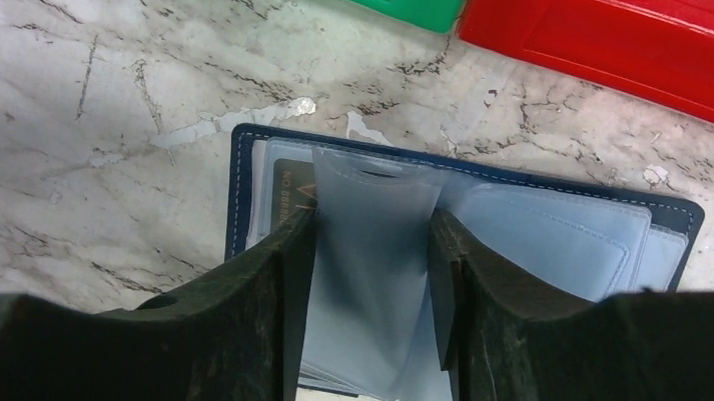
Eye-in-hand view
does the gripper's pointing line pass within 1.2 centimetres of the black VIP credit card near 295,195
No.

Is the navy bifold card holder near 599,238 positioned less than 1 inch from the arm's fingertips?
No.

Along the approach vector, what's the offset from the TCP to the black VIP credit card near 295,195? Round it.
1 centimetre.

